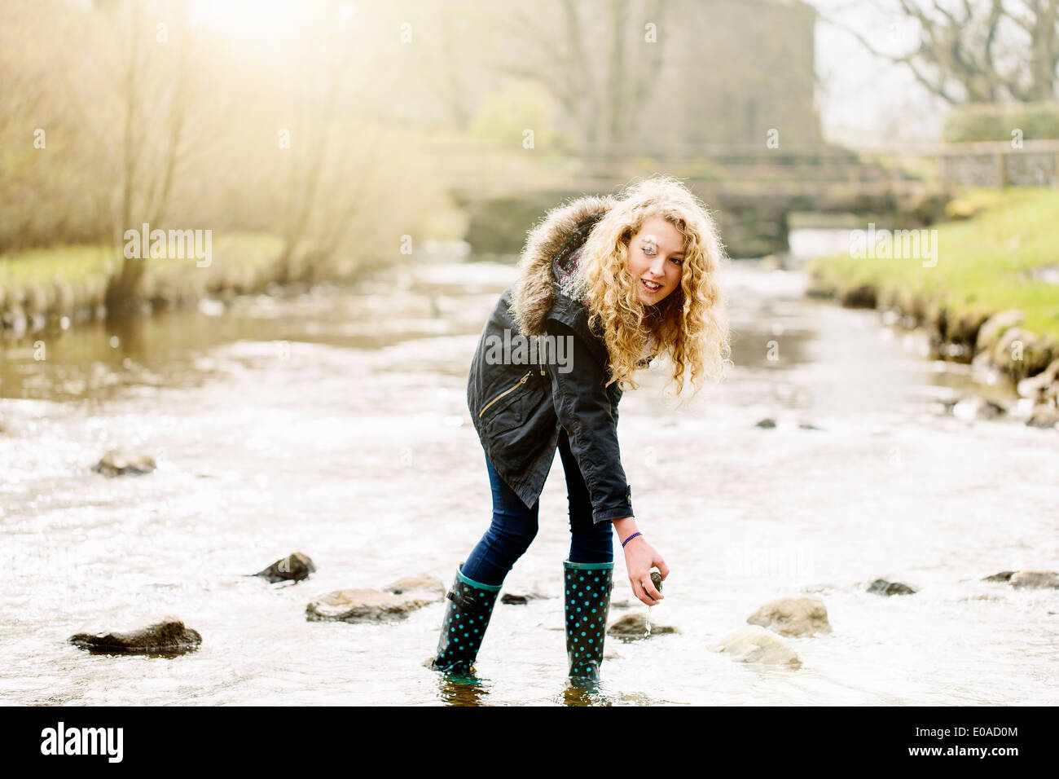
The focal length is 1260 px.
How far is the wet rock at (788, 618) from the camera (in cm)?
483.6
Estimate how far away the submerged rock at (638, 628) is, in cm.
479.3
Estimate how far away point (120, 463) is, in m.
7.43
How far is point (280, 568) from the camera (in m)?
5.41
